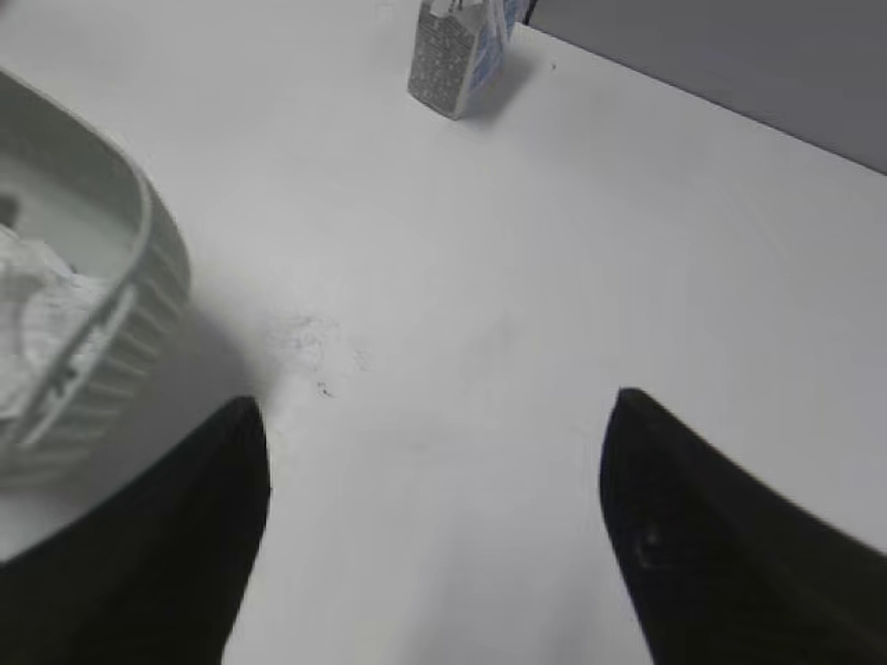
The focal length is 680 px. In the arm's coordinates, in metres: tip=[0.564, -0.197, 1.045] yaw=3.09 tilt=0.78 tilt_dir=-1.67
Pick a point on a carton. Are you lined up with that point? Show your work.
Carton: at (458, 57)
Going straight down, the gripper lands at: (408, 520)
Offset right in the image ≈ 0.026 m
Offset up in the image ≈ 0.252 m
Image right, in the arm's axes = (cos(yaw), sin(yaw)) = (cos(3.09), sin(3.09)) = (-0.999, 0.052)
Image up, in the arm's axes = (-sin(yaw), cos(yaw)) = (-0.052, -0.999)
Move = offset right * image right + offset up * image up = 0.026 * (-0.999, 0.052) + 0.252 * (-0.052, -0.999) = (-0.039, -0.250) m
Target = tip + move = (0.564, -0.197) + (-0.039, -0.250) = (0.525, -0.447) m
Length of the move = sqrt((-0.039)^2 + (-0.250)^2) = 0.253 m
Lined up (within 0.02 m)? 0.253 >= 0.02, so no
